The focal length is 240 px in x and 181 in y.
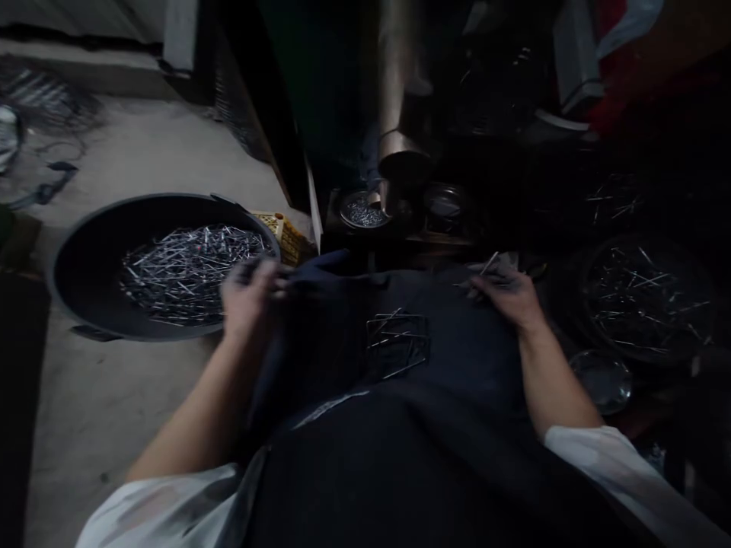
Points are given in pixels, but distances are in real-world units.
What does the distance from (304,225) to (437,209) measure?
532 mm

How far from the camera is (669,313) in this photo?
0.447 meters

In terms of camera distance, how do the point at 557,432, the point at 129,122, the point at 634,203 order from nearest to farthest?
the point at 557,432 → the point at 634,203 → the point at 129,122

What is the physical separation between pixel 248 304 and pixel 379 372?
0.272 meters

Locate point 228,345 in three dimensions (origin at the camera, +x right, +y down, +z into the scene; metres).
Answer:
(-0.148, 0.104, 0.288)

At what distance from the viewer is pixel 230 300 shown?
0.992 feet

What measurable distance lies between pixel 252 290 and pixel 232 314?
0.135 feet

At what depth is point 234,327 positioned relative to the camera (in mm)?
288

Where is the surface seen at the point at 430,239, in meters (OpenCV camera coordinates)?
(0.216, -0.152, 0.760)

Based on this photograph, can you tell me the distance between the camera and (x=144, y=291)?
0.715 m

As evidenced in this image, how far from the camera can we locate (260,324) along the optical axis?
298 millimetres

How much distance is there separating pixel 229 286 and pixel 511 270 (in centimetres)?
37.1

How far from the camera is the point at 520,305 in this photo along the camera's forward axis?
0.298 m

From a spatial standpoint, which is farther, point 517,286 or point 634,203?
point 634,203

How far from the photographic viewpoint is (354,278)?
15.93 inches

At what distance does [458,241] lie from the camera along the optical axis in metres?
0.777

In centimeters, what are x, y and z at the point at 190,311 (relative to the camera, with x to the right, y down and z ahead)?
(-45.9, 13.1, 70.8)

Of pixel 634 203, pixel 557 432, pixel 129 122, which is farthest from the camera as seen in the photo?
pixel 129 122

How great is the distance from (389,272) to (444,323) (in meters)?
0.154

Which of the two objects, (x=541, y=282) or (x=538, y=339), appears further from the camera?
(x=541, y=282)

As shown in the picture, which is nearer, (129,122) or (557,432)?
(557,432)

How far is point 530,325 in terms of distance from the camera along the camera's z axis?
29.8cm

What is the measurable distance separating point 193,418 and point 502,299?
1.311 ft
